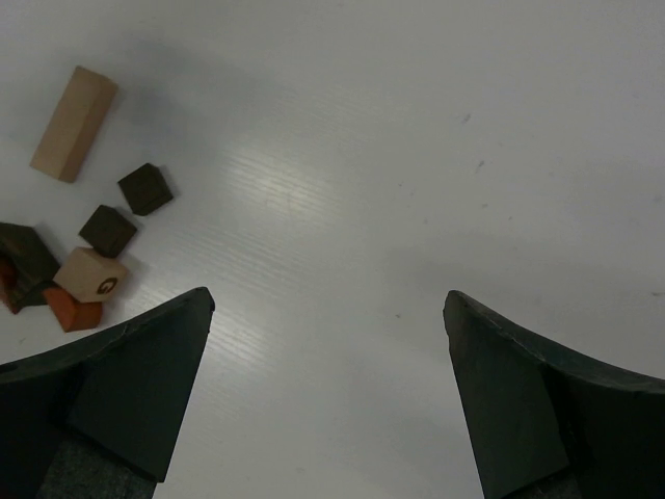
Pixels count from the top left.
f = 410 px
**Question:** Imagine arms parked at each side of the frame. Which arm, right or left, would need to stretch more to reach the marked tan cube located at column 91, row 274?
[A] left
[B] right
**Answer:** B

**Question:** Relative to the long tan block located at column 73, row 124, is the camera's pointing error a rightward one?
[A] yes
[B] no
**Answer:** A

